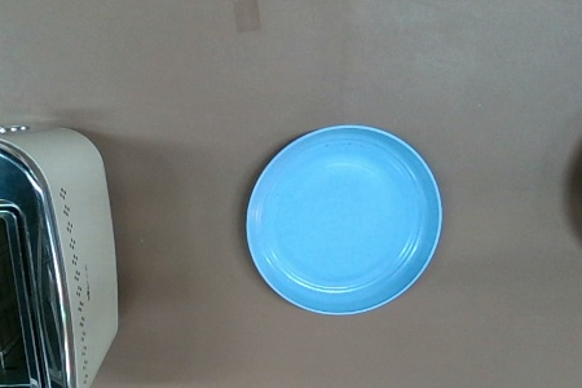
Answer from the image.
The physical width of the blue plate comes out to 20.2 centimeters.
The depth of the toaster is 41.5 centimeters.
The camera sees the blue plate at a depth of 52.7 centimeters.
